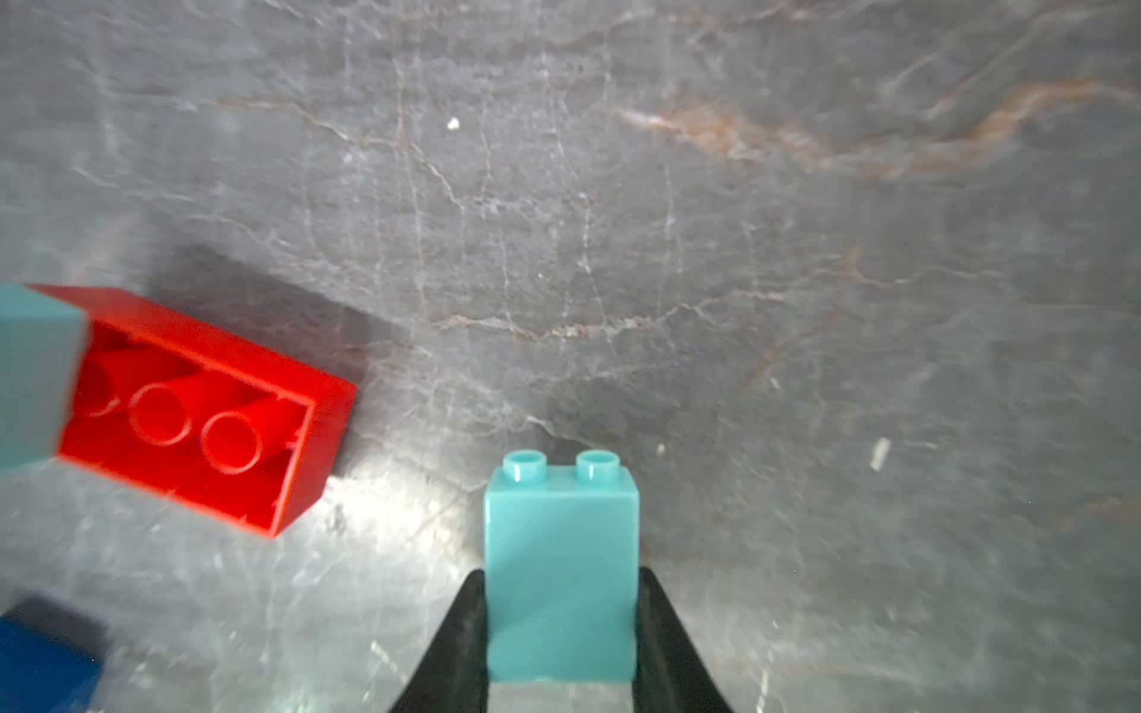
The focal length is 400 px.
Teleop here, how wide is the tall cyan lego brick @ (560, 513) so I can set the jaws, in centimeters?
3.1
